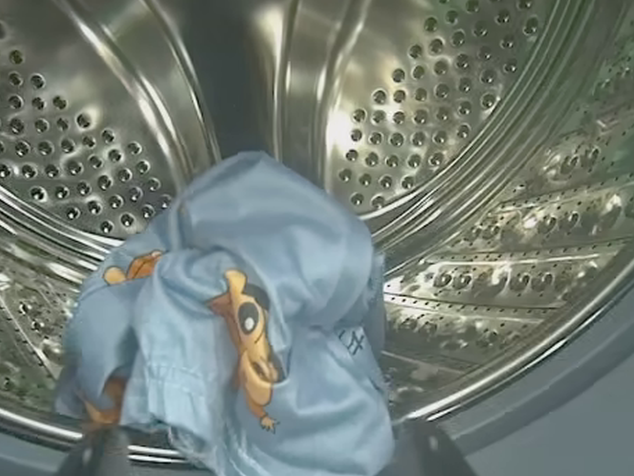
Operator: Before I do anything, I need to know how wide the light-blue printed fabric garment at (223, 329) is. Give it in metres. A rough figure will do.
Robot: 0.09 m.
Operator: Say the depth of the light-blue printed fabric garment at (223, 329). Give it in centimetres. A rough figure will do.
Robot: 20 cm.
